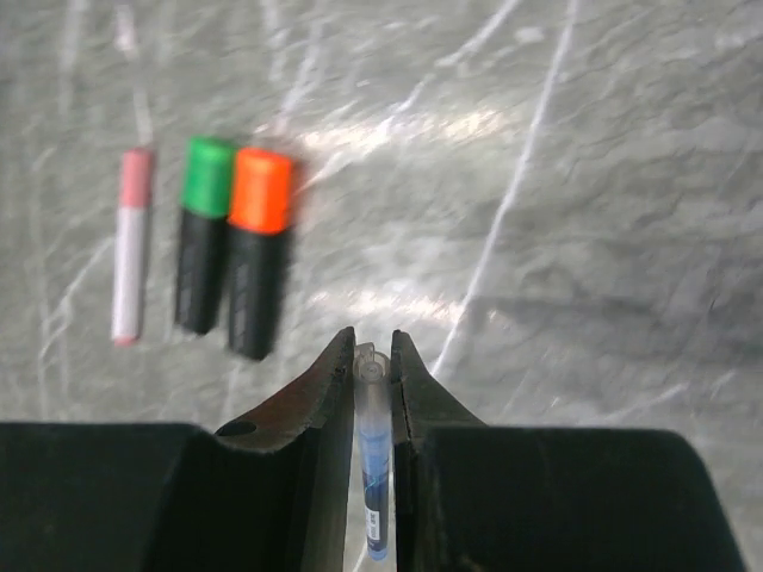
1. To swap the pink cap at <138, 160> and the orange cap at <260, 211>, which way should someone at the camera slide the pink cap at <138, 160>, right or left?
Right
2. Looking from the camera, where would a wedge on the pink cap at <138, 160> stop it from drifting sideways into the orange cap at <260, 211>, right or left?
Right
